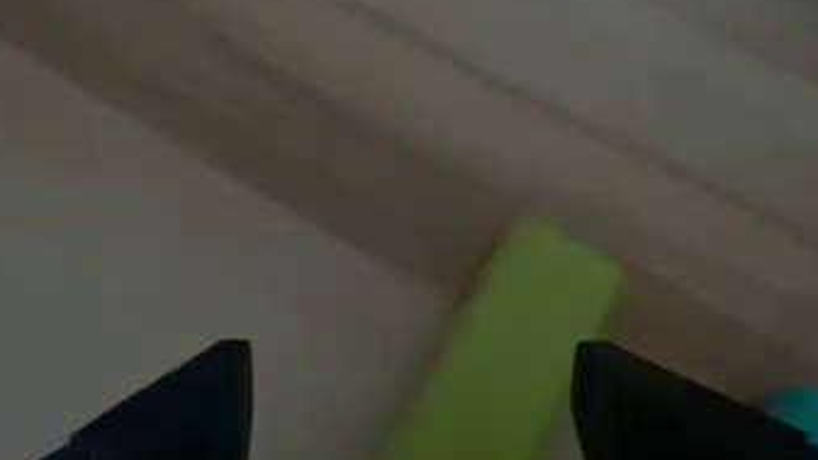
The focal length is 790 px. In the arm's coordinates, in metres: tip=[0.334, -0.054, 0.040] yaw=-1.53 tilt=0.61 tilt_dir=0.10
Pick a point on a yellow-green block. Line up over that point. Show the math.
Yellow-green block: at (468, 441)
Going straight down, the gripper lands at: (405, 385)
Offset right in the picture ≈ 0.012 m
Offset up in the picture ≈ -0.010 m
Picture right, in the arm's axes = (cos(yaw), sin(yaw)) = (cos(-1.53), sin(-1.53)) = (0.041, -0.999)
Picture up, in the arm's axes = (-sin(yaw), cos(yaw)) = (0.999, 0.041)
Move = offset right × picture right + offset up × picture up = 0.012 × (0.041, -0.999) + (-0.010) × (0.999, 0.041) = (-0.009, -0.012) m
Target = tip + move = (0.334, -0.054) + (-0.009, -0.012) = (0.325, -0.066) m
Length of the move = √((-0.009)² + (-0.012)²) = 0.015 m
Lined up before the move (within 0.02 m)? 0.015 < 0.02, so yes
